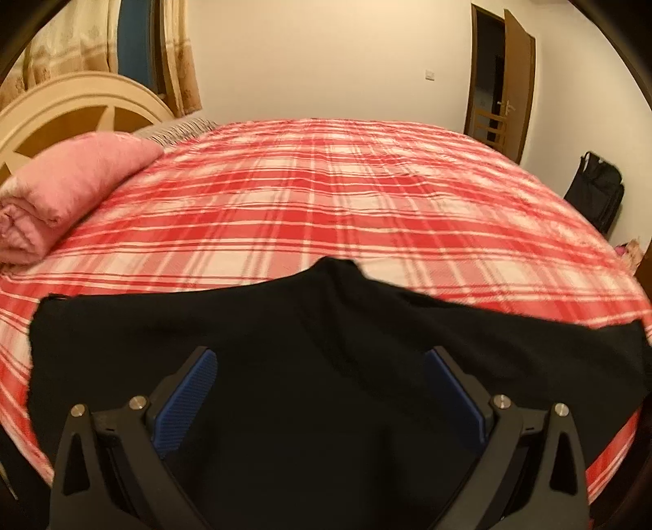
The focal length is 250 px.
I need to know which is nearer the camera, the surface at [334, 286] or the surface at [373, 391].
surface at [373, 391]
Judging from the image, how far is the surface at [360, 427] from the surface at [119, 215]? (Unit: cm) No need to be exact. Digits only.
51
Could you work out the distance between the surface at [477, 213] and the surface at [334, 286]? (Unit: cm) No need to be exact. Digits only.
32
Out of the surface at [452, 252] and the surface at [477, 213], which one is the farther away?
surface at [477, 213]
Any idea how far the surface at [482, 313] is from the surface at [373, 391]? (Unit: cm) No need to be exact. Digits only.
12
